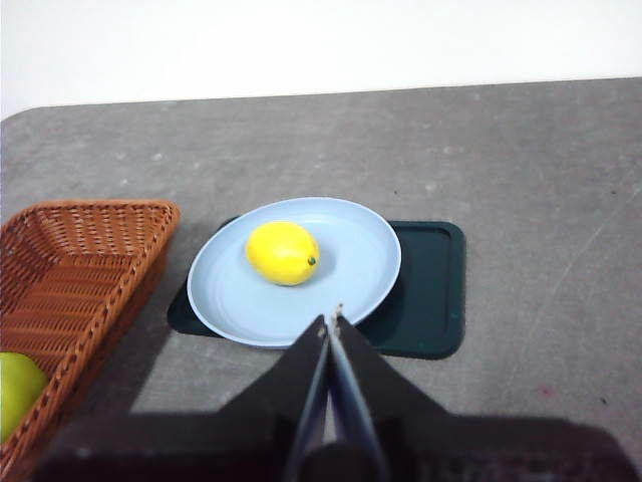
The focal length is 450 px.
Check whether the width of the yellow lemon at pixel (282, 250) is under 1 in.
no

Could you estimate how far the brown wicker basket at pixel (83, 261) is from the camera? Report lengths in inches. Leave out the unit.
19.3

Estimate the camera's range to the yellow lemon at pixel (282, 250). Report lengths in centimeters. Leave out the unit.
38.9

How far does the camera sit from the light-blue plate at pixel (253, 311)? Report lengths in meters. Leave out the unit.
0.402

